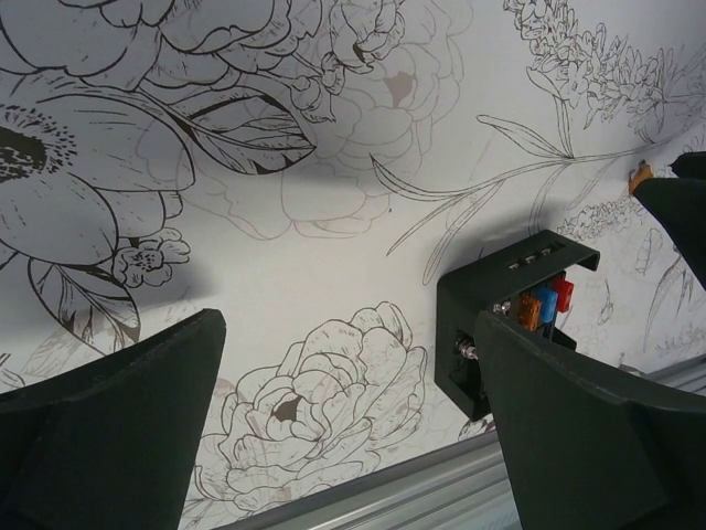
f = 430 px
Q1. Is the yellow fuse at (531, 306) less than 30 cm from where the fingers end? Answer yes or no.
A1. Yes

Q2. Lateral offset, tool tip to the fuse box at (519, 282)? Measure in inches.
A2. Roughly 3.5 in to the right.

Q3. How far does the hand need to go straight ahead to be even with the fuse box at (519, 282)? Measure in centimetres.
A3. The fuse box at (519, 282) is 4.9 cm ahead.

